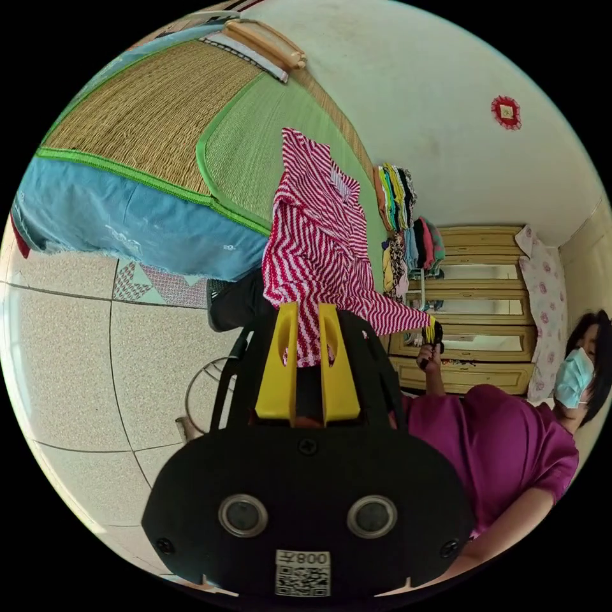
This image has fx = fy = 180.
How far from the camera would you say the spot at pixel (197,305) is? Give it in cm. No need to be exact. 83 cm
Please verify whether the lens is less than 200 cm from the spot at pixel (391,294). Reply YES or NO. YES
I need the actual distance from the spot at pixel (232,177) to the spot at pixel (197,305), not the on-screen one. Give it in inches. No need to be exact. 29 in
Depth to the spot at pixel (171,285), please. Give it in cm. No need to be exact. 71 cm
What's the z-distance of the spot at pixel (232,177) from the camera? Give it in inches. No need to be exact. 11 in
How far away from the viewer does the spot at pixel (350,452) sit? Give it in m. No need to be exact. 0.05 m
